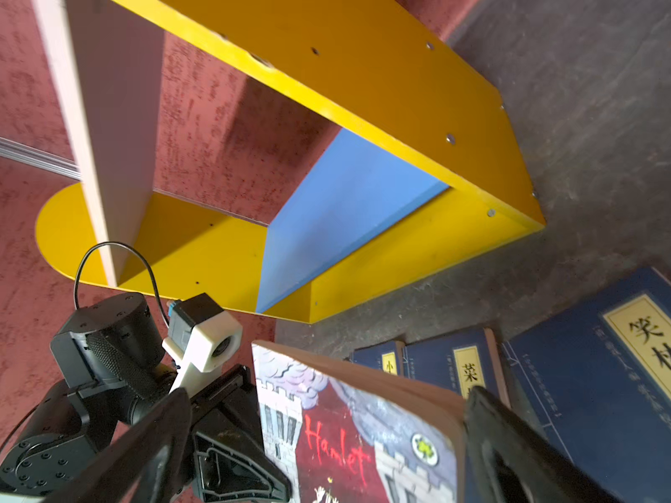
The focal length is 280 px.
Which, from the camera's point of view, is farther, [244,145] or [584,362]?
[244,145]

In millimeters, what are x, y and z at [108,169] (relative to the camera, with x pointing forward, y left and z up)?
(268, 226, 77)

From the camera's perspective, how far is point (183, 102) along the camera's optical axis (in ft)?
2.050

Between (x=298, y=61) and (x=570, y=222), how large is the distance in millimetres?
281

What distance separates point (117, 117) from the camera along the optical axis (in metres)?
0.253

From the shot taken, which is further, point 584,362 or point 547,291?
point 547,291

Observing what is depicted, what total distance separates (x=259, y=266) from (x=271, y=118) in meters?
0.335

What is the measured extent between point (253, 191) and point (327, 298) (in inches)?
18.81

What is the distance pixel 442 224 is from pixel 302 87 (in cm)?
28.5

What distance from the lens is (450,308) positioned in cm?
36.7

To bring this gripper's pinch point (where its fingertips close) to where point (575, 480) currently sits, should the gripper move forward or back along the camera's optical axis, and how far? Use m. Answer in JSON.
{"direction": "back", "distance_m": 0.033}

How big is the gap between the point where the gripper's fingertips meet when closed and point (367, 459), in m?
0.065

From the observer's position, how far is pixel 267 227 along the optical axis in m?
0.692

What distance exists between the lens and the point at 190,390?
0.219 meters

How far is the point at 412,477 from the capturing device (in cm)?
12.0

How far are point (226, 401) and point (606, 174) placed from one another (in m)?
0.380

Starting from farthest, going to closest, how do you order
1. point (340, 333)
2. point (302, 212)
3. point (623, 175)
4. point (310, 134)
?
point (310, 134)
point (340, 333)
point (302, 212)
point (623, 175)

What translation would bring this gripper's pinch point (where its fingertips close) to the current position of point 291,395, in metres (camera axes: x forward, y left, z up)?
(0.076, 0.022, -0.033)

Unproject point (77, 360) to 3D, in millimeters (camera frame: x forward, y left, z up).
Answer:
(232, 220, -87)

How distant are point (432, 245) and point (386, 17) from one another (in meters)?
0.257

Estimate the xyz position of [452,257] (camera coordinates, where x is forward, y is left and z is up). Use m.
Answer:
(0.368, -0.148, -0.006)

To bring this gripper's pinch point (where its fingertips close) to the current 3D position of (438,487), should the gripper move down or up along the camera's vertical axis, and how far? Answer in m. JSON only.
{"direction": "down", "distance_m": 0.036}

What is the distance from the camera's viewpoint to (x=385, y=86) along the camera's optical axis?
0.723ft

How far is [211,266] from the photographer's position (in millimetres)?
590

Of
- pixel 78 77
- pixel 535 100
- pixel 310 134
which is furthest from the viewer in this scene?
pixel 310 134

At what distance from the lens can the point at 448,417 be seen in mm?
111

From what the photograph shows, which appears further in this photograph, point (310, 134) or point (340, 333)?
point (310, 134)
